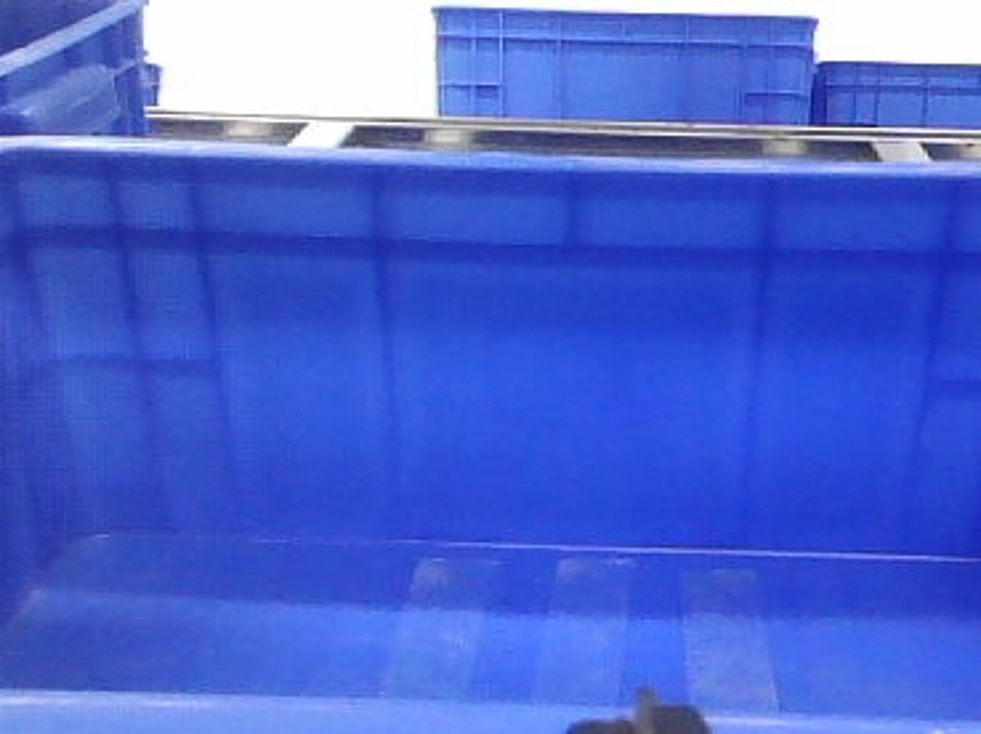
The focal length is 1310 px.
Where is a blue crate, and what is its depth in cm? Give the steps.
Position in the image: (509, 62)
Opposite edges: (441, 61), (813, 72)
Apparent size = √((813 − 441)² + (72 − 61)²) = 372 px
Real size ≈ 37.8 cm
Distance from the camera = focal length × real size ÷ apparent size = 1310 × 37.8 ÷ 372 = 133.1 cm
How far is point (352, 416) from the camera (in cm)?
50.3
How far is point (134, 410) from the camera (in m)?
0.51
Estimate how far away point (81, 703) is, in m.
0.19
